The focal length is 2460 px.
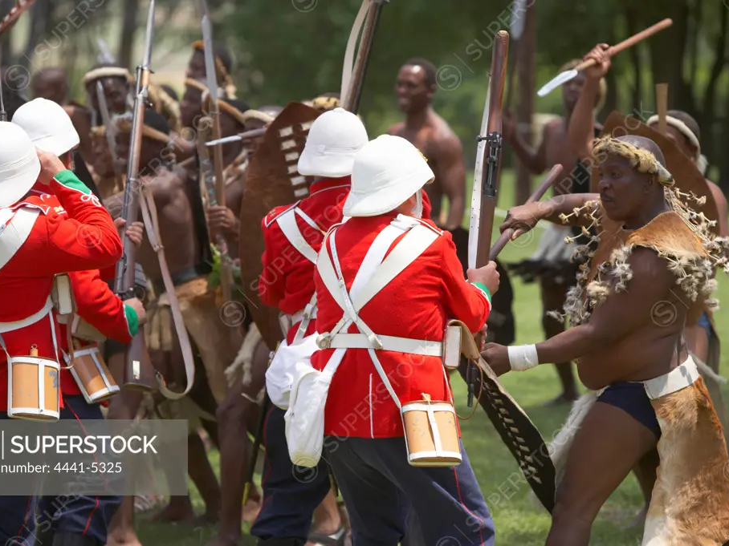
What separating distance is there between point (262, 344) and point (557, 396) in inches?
268

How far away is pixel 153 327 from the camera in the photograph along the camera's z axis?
12.7 metres

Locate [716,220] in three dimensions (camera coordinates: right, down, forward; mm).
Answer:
(1679, -249, 11742)

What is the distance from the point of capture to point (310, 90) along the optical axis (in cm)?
5256

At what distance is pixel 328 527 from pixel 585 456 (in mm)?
3036

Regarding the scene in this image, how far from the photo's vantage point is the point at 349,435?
819 cm

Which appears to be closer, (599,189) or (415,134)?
(599,189)

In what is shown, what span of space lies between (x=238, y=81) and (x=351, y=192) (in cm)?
4773

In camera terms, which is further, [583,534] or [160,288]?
[160,288]

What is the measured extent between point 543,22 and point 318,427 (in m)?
34.0

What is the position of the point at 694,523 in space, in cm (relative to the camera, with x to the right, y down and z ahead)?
(120, 91, 894)

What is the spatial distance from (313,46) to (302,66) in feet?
2.68

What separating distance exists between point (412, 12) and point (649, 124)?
3260 centimetres

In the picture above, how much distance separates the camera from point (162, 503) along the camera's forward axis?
13656mm

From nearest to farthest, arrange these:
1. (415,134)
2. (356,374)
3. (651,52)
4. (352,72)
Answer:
1. (356,374)
2. (352,72)
3. (415,134)
4. (651,52)

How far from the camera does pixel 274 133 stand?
11437 mm

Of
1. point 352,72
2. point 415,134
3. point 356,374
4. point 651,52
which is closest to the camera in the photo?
point 356,374

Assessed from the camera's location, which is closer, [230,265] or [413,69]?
[230,265]

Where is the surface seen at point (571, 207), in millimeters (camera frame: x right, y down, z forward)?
(834, -266, 9937)

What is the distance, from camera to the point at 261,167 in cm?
1145

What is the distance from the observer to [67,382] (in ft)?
32.0

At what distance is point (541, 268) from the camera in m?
17.2

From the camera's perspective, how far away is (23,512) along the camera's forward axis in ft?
30.2
